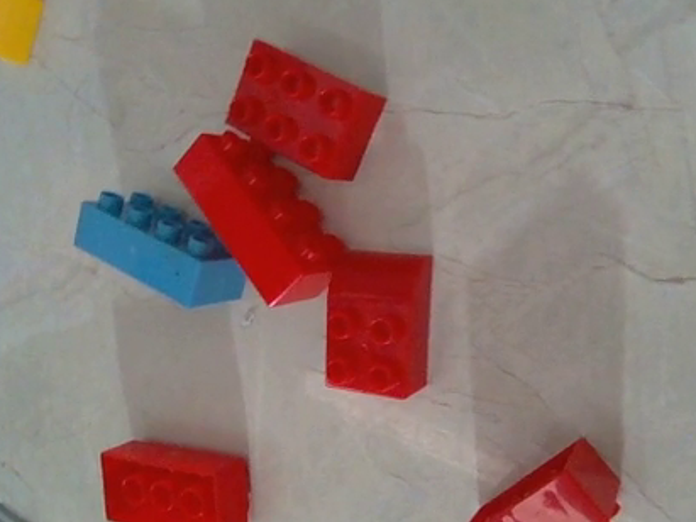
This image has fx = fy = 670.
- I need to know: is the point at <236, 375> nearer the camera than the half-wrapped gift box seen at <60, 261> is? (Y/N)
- I can't tell, because I don't see any half-wrapped gift box.
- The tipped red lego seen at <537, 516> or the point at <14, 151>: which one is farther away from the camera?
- The point at <14, 151>.
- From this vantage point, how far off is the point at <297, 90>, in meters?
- 0.227 meters.
